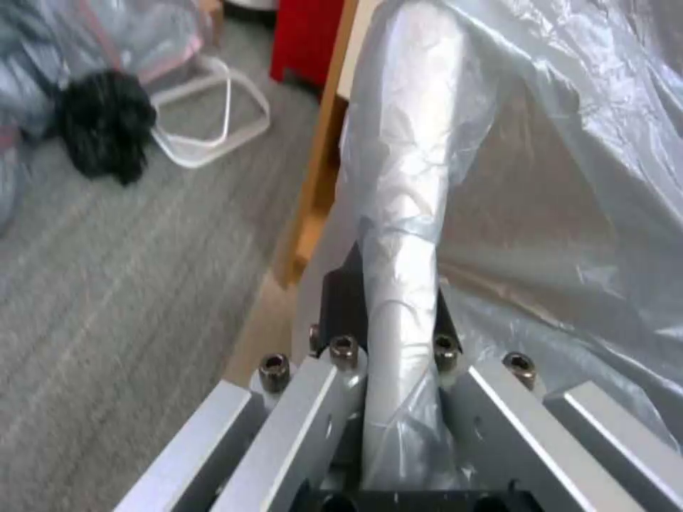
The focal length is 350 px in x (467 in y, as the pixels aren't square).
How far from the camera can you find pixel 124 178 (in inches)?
22.15

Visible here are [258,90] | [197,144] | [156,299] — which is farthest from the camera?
[258,90]

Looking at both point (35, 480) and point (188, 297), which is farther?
point (188, 297)

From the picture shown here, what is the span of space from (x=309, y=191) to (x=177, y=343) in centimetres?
23.6

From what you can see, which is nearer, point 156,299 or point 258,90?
point 156,299

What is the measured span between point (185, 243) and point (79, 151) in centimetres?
18.8

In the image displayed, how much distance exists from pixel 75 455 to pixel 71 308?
14.6 centimetres

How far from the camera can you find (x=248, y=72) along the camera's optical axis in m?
0.85

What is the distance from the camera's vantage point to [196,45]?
2.216ft

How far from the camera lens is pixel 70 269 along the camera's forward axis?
1.542ft

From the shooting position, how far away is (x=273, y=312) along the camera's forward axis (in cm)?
54.3

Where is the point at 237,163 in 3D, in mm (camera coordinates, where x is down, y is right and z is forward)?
(-137, -205, 681)

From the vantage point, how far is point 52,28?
51.0 cm

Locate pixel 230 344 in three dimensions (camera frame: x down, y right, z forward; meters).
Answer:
(0.093, -0.158, 0.494)

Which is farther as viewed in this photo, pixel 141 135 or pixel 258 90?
pixel 258 90

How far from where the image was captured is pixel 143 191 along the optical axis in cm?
57.5

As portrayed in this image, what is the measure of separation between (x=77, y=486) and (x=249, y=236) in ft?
1.11

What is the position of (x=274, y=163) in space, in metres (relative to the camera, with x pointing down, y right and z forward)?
(-0.146, -0.139, 0.720)

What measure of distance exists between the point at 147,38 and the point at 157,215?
0.923ft

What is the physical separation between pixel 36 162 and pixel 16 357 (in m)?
0.26

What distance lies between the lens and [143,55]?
636 millimetres

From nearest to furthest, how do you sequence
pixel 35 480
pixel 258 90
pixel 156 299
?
pixel 35 480 → pixel 156 299 → pixel 258 90

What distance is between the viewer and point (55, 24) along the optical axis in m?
0.51
